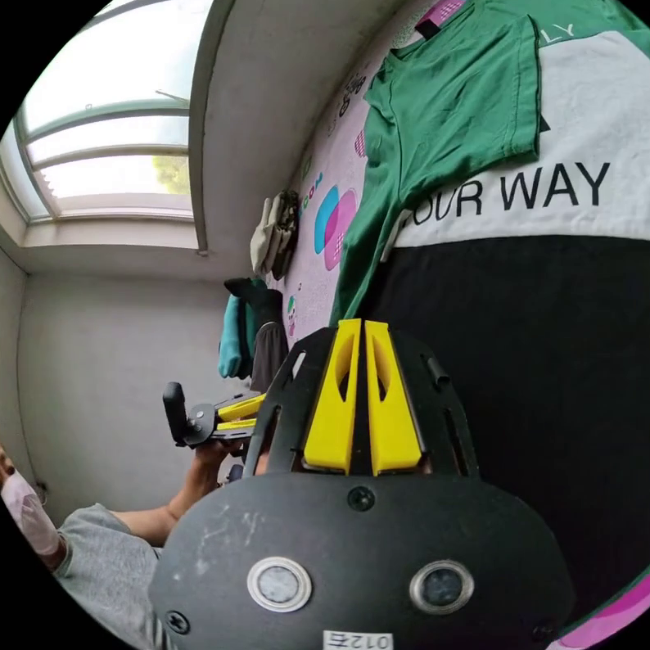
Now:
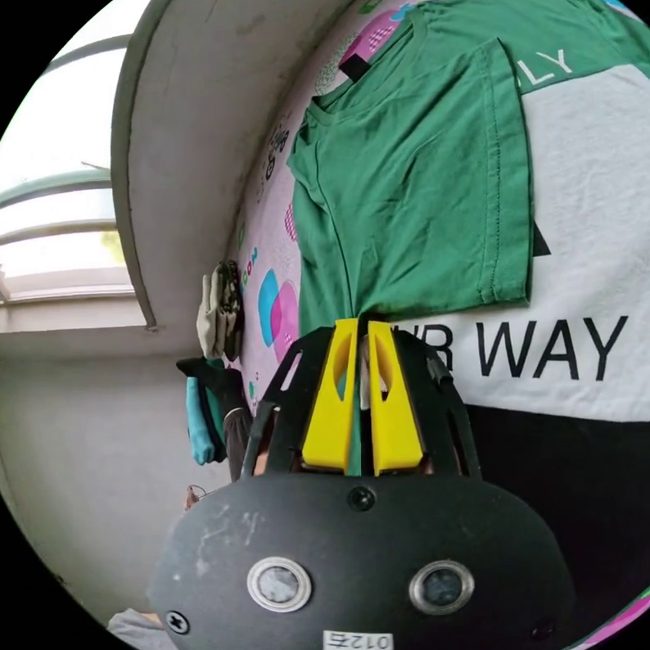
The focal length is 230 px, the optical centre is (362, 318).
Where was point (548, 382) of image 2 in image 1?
[555, 209]
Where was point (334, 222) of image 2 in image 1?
[399, 129]
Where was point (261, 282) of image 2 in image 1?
[322, 200]
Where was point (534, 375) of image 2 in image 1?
[544, 205]
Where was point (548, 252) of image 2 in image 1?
[549, 129]
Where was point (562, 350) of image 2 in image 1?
[563, 186]
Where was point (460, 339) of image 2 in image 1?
[488, 189]
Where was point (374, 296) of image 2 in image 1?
[422, 173]
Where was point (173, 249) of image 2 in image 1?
[238, 176]
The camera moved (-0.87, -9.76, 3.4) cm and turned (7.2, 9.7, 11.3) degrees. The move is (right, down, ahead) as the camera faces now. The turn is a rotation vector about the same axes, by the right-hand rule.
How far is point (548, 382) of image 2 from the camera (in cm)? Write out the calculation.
Match in image 1: (555, 209)
Lens distortion: too large to triangulate
Depth by eye ≈ 8.5 cm
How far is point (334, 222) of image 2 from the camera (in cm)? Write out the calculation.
Match in image 1: (399, 129)
Lens distortion: too large to triangulate
Depth by eye ≈ 19.4 cm
